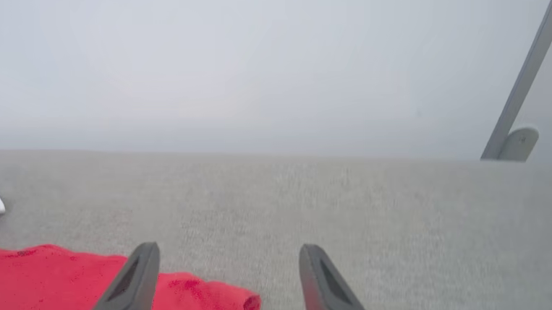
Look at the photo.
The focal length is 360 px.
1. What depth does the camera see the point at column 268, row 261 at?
26.6 cm
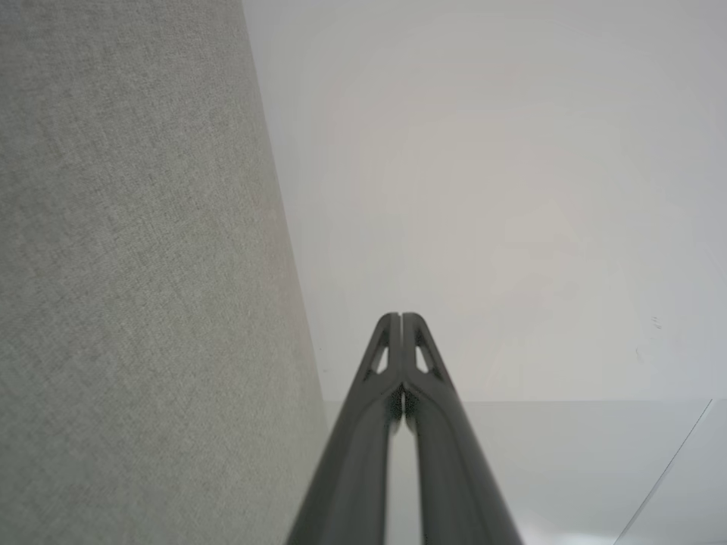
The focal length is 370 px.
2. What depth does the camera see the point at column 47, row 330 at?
14.2 cm
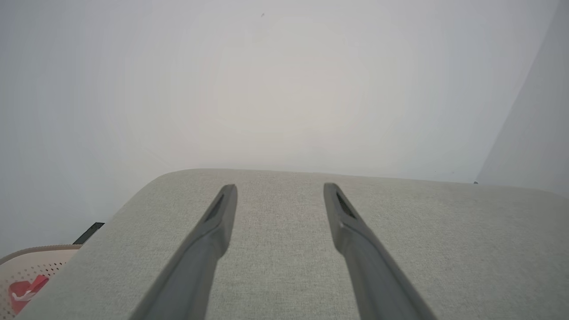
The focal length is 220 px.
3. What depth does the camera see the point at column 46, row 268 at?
53.8 cm
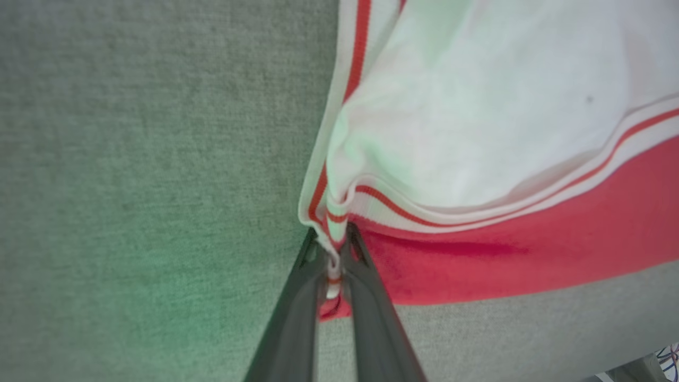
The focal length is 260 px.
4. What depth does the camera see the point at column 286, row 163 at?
8.9 cm
